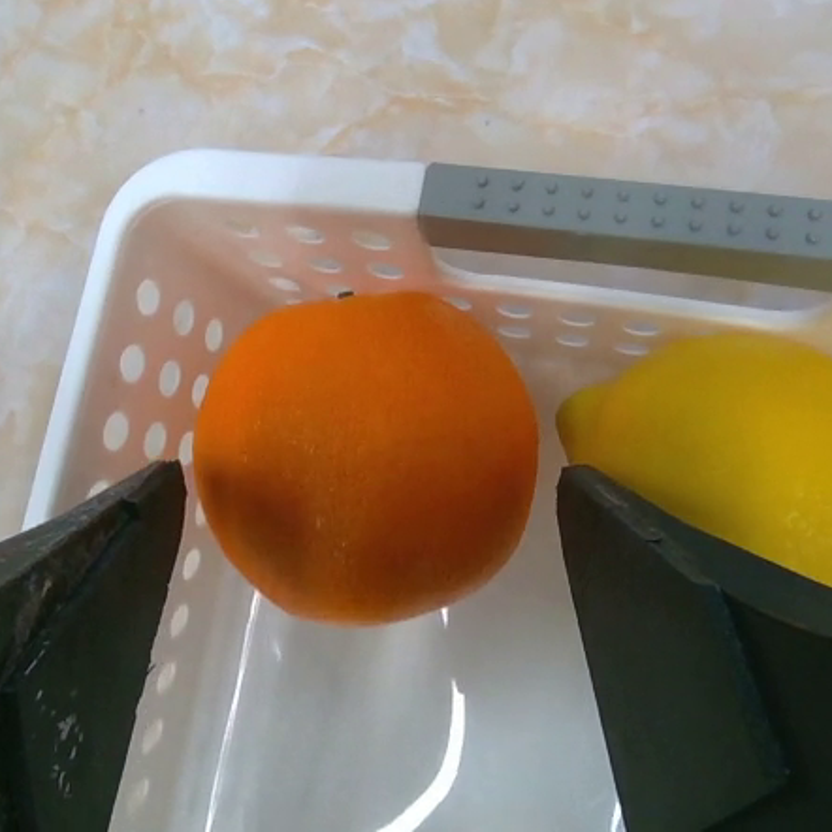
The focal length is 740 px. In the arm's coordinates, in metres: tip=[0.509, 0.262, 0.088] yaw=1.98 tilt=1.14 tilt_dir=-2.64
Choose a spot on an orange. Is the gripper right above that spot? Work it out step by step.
Orange: pixel (366, 441)
Where the gripper would land: (371, 486)
Error right in the picture ~ 0.002 m
Error up in the picture ~ 0.007 m
Picture right, in the arm's axes = (cos(yaw), sin(yaw)) = (cos(1.98), sin(1.98)) = (-0.398, 0.917)
Picture up, in the arm's axes = (-sin(yaw), cos(yaw)) = (-0.917, -0.398)
Move = error right * picture right + error up * picture up = 0.002 * (-0.398, 0.917) + 0.007 * (-0.917, -0.398) = (-0.007, -0.001) m
Target = tip + move = (0.509, 0.262) + (-0.007, -0.001) = (0.502, 0.261) m
Distance to move = sqrt((-0.007)**2 + (-0.001)**2) = 0.007 m
Lined up (within 0.02 m)? 0.007 < 0.02, so yes
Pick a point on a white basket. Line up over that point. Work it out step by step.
White basket: pixel (450, 720)
Where the gripper would land: (371, 486)
Error right in the picture ~ 0.009 m
Error up in the picture ~ -0.054 m
Picture right, in the arm's axes = (cos(yaw), sin(yaw)) = (cos(1.98), sin(1.98)) = (-0.398, 0.917)
Picture up, in the arm's axes = (-sin(yaw), cos(yaw)) = (-0.917, -0.398)
Move = error right * picture right + error up * picture up = 0.009 * (-0.398, 0.917) + (-0.054) * (-0.917, -0.398) = (0.046, 0.030) m
Target = tip + move = (0.509, 0.262) + (0.046, 0.030) = (0.555, 0.292) m
Distance to move = sqrt(0.046**2 + 0.030**2) = 0.055 m
Lined up before the move (within 0.02 m)? 0.055 >= 0.02, so no
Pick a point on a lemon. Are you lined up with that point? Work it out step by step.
Lemon: pixel (763, 441)
Where the gripper would land: (371, 486)
Error right in the picture ~ 0.074 m
Error up in the picture ~ 0.006 m
Picture right, in the arm's axes = (cos(yaw), sin(yaw)) = (cos(1.98), sin(1.98)) = (-0.398, 0.917)
Picture up, in the arm's axes = (-sin(yaw), cos(yaw)) = (-0.917, -0.398)
Move = error right * picture right + error up * picture up = 0.074 * (-0.398, 0.917) + 0.006 * (-0.917, -0.398) = (-0.035, 0.065) m
Target = tip + move = (0.509, 0.262) + (-0.035, 0.065) = (0.474, 0.327) m
Distance to move = sqrt((-0.035)**2 + 0.065**2) = 0.074 m
Lined up (within 0.02 m)? 0.074 >= 0.02, so no
